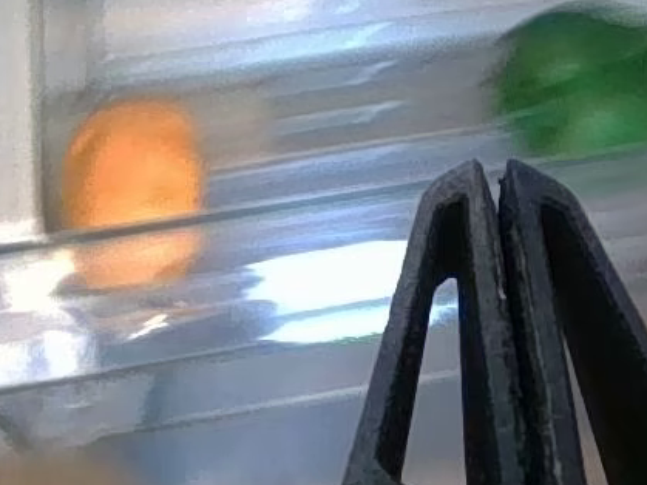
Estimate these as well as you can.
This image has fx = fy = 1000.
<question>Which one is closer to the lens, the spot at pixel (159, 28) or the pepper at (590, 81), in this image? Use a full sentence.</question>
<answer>In the depth comparison of the spot at pixel (159, 28) and the pepper at (590, 81), the closer one is the pepper at (590, 81).</answer>
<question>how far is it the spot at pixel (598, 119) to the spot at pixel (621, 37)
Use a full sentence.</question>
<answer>In the real scene, the spot at pixel (598, 119) and the spot at pixel (621, 37) are separated by 4.2 centimeters, point to point.</answer>
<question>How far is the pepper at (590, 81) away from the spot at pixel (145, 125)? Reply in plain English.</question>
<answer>Straight-line distance, the pepper at (590, 81) to the spot at pixel (145, 125): 19.9 centimeters.</answer>
